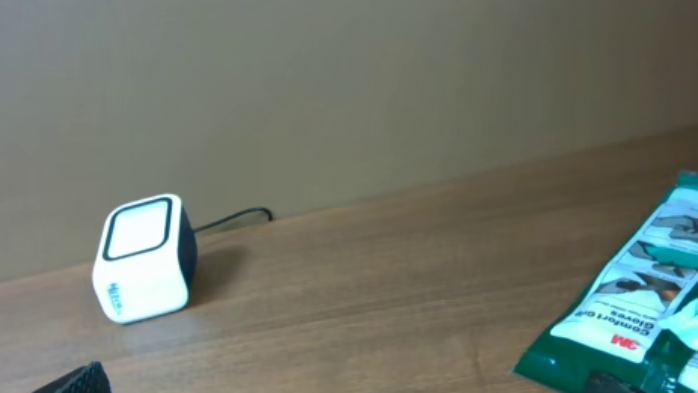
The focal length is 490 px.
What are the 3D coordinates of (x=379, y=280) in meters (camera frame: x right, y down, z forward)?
(0.028, 0.079, 0.457)

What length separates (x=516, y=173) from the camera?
0.597m

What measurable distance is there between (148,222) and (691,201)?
0.523 meters

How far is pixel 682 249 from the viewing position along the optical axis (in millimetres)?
378

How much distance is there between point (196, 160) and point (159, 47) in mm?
137

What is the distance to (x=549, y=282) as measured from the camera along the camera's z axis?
400mm

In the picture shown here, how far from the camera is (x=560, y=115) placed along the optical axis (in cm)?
59.9

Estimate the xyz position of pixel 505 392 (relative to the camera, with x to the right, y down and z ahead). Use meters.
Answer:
(0.101, 0.126, 0.311)

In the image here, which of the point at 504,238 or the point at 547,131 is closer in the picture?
the point at 504,238

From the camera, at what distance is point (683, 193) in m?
0.442

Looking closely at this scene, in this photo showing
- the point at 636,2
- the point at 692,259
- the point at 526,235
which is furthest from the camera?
the point at 636,2

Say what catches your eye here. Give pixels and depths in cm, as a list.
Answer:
- green glove pack (650, 297): 33.3 cm
- scanner (145, 261): 47.1 cm

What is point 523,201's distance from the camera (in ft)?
1.753

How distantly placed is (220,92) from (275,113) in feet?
0.219

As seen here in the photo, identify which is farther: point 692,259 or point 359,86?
point 359,86

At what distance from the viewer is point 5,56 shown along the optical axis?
1.787 ft

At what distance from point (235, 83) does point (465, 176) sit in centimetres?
30.3

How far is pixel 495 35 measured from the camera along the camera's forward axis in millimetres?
557
